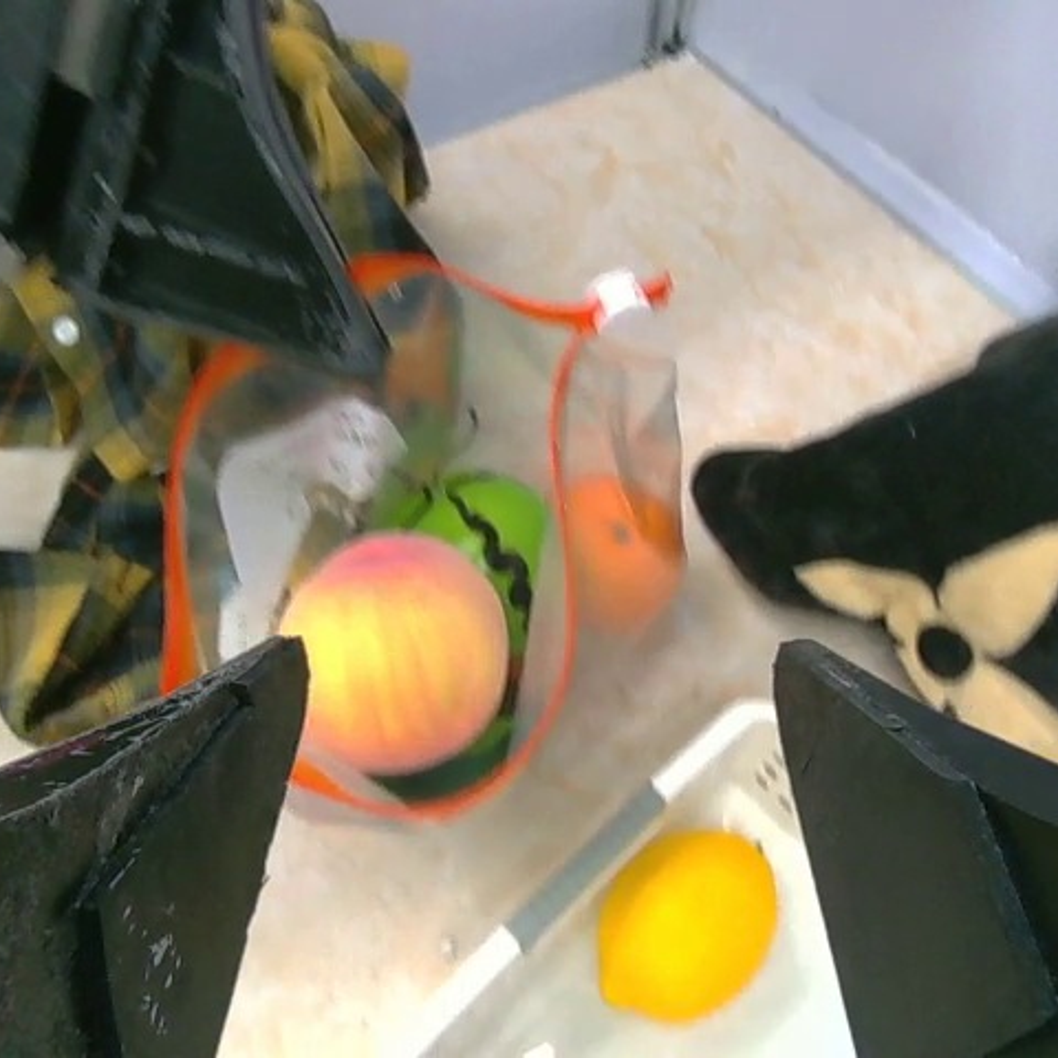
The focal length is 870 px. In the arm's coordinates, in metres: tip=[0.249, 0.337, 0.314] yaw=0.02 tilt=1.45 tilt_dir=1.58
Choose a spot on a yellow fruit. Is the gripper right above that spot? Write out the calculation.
Yellow fruit: at (686, 922)
Where the gripper would land: (518, 898)
Gap right in the image ≈ 0.067 m
Gap up in the image ≈ -0.005 m
Image right, in the arm's axes = (cos(yaw), sin(yaw)) = (cos(0.02), sin(0.02)) = (1.000, 0.020)
Image up, in the arm's axes = (-sin(yaw), cos(yaw)) = (-0.020, 1.000)
Move = gap right × image right + gap up × image up = 0.067 × (1.000, 0.020) + (-0.005) × (-0.020, 1.000) = (0.067, -0.004) m
Target = tip + move = (0.249, 0.337) + (0.067, -0.004) = (0.316, 0.333) m
Length of the move = √(0.067² + (-0.004)²) = 0.067 m
Lined up (within 0.02 m)? 0.067 ≥ 0.02, so no
